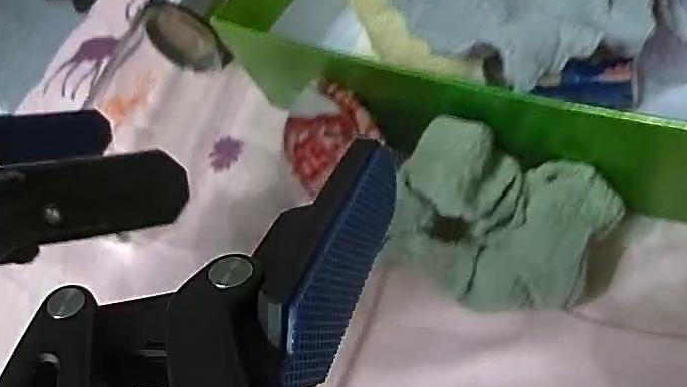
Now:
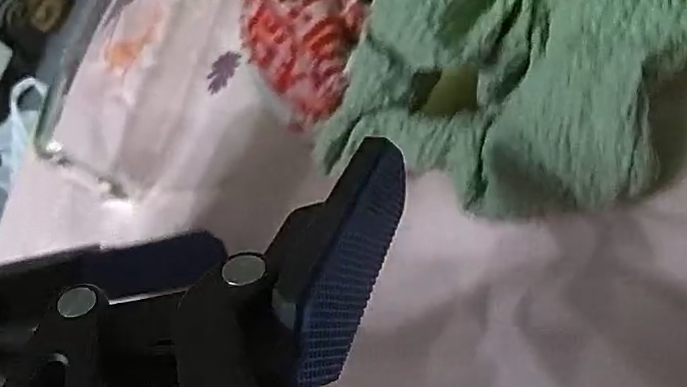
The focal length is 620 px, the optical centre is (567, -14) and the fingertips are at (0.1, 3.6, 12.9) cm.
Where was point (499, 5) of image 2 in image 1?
[500, 181]
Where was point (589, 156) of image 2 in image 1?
[549, 280]
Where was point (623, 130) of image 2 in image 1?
[572, 268]
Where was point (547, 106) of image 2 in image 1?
[527, 249]
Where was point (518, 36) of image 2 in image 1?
[509, 201]
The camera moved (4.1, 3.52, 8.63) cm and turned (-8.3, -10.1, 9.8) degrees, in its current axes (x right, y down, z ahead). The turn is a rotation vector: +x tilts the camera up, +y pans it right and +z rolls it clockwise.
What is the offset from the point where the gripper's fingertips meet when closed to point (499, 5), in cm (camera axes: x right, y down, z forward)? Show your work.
In image 1: (500, 181)
Lens distortion: small
Without the rotation = (500, 181) rotated by (8.3, 10.1, -9.8) degrees = (635, 85)
Disparity in x = 635 - 499 = 136 px
Pixels from centre = 635 - 567 = 68 px
Depth = (focal length · move right - pixels from centre · move ahead) / disparity = (620 · 4.1 - 68 · 8.63) / 136 = (2542 - 586.84) / 136 = 1955.16 / 136 = 14.4 cm
Right of the camera = (x - centre x) · depth / focal length = (499 - 567) · 14.4 / 620 = -1.6 cm
Down from the camera = (y - centre y) · depth / focal length = (5 - (-14)) · 14.4 / 620 = 0.4 cm
From the fingertips = (right, down, depth) - fingertips = (-1.6, 0.4, 14.4) - (0.1, 3.6, 12.9) = (-1.7, -3.2, 1.5) cm
Would the fingertips close on that exact spot? no
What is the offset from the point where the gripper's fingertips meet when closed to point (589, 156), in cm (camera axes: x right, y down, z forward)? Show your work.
In image 1: (549, 280)
Lens distortion: noticeable, but triangulation still works here
Without the rotation = (549, 280) rotated by (8.3, 10.1, -9.8) degrees = (698, 170)
Disparity in x = 698 - 589 = 109 px
Pixels from centre = 698 - 567 = 131 px
Depth = (focal length · move right - pixels from centre · move ahead) / disparity = (620 · 4.1 - 131 · 8.63) / 109 = (2542 - 1130.53) / 109 = 1411.47 / 109 = 12.9 cm
Right of the camera = (x - centre x) · depth / focal length = (589 - 567) · 12.9 / 620 = 0.5 cm
Down from the camera = (y - centre y) · depth / focal length = (156 - (-14)) · 12.9 / 620 = 3.5 cm
From the fingertips = (right, down, depth) - fingertips = (0.5, 3.5, 12.9) - (0.1, 3.6, 12.9) = (0.4, -0.1, 0.0) cm
Would the fingertips close on that exact spot? yes
